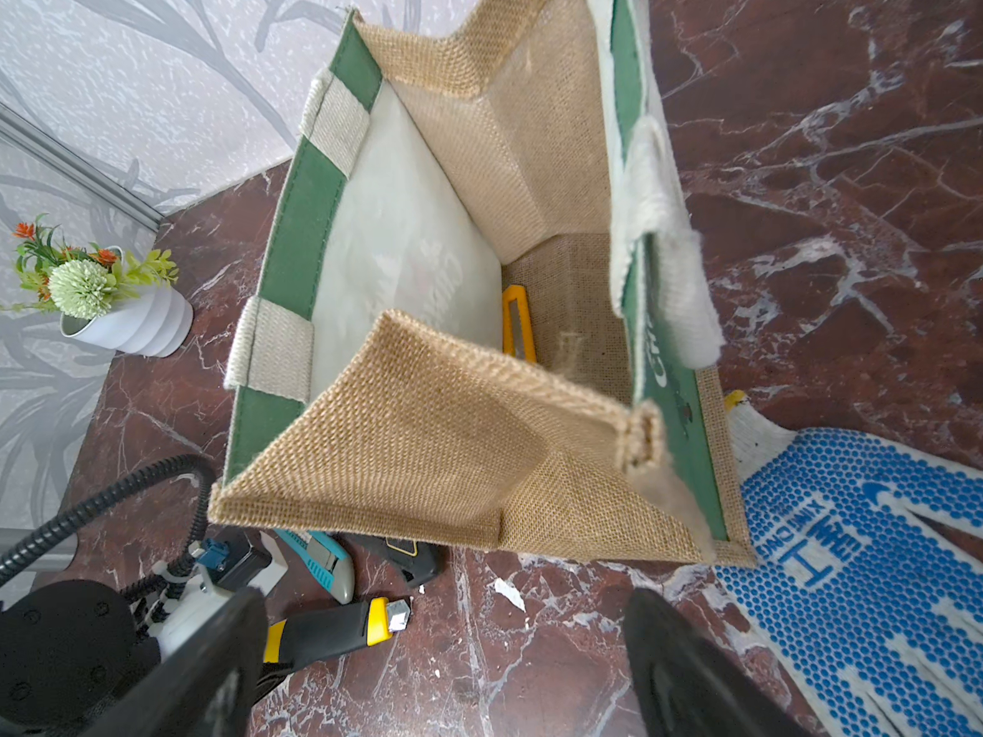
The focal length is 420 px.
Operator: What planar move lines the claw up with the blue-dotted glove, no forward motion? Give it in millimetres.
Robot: right 240 millimeters / down 125 millimeters
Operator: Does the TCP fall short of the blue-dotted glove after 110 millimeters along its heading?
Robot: nope
